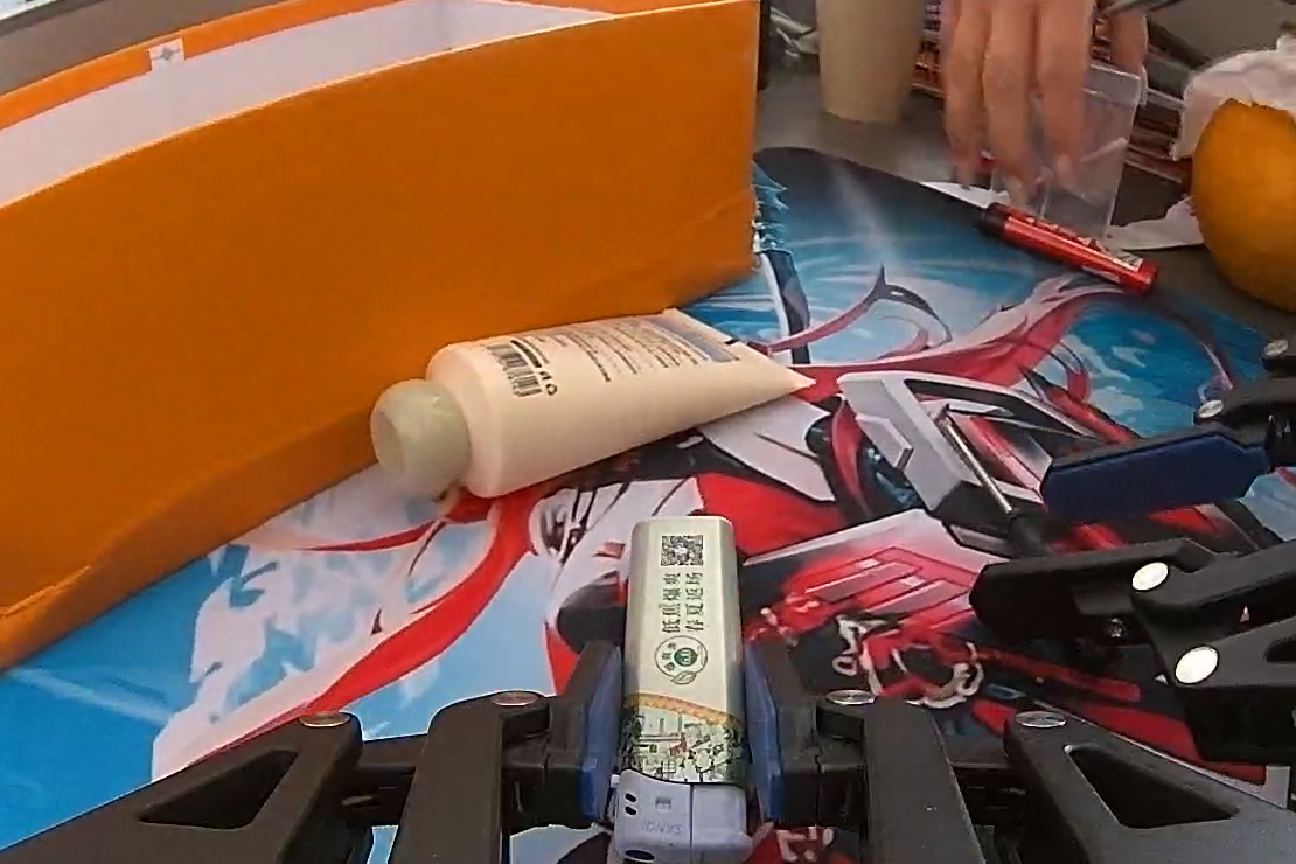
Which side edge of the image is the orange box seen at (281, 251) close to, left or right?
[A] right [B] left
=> [B] left
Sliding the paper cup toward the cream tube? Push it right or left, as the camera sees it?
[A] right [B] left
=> [B] left
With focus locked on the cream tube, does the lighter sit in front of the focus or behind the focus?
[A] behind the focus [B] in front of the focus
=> [B] in front of the focus
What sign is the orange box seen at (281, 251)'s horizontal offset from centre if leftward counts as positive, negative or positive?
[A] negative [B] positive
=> [B] positive
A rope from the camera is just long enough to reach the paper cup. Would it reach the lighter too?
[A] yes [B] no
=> [A] yes
